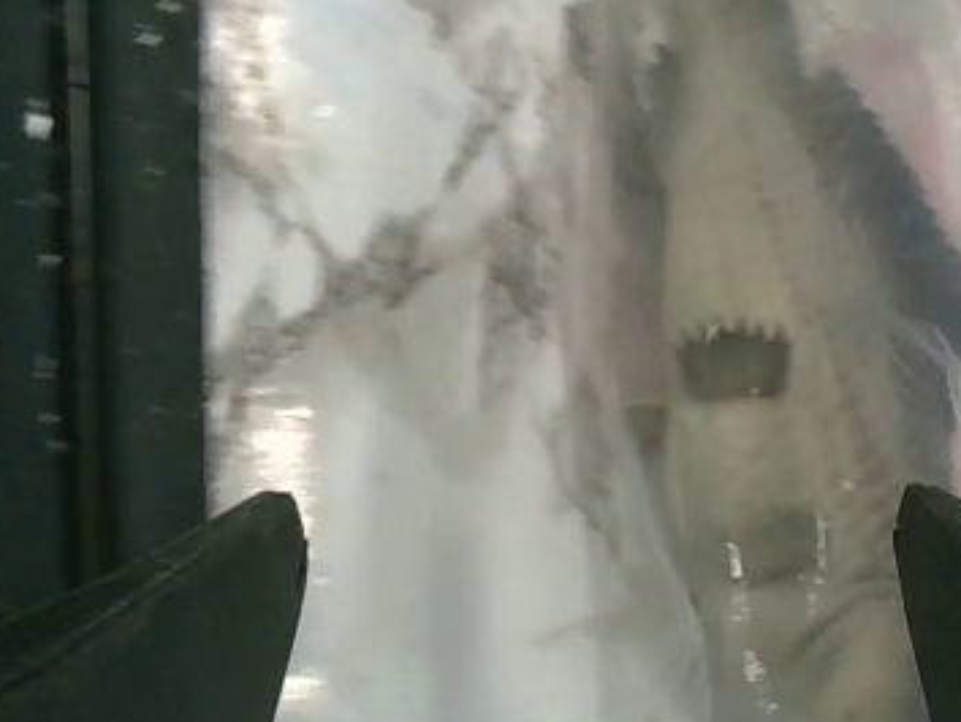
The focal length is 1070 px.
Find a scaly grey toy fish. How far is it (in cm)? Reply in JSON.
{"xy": [810, 264], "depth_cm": 22.4}
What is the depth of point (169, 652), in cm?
10.6
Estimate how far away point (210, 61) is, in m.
0.209
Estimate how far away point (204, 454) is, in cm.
21.5
